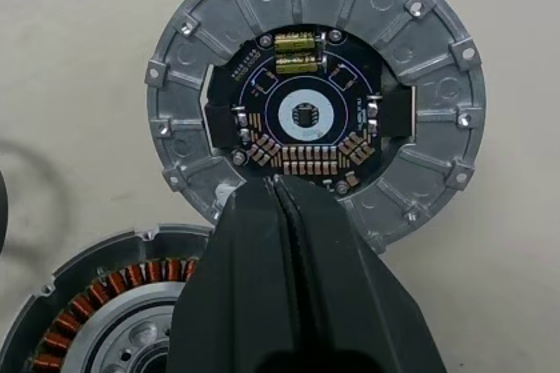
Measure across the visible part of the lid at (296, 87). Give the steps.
Physical size ≈ 8.9 cm
Opposite edges: (149, 60), (482, 121)
Apparent size = √((482 - 149)² + (121 - 60)²) = 339 px
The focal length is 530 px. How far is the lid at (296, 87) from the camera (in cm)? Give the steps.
Depth = focal length × physical size / apparent size = 530 × 8.9 / 339 = 13.9 cm
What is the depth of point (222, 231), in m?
0.076
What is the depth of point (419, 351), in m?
0.060
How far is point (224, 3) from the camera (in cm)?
13.5
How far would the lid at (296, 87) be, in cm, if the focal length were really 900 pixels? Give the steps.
Depth = focal length × physical size / apparent size = 900 × 8.9 / 339 = 23.6 cm
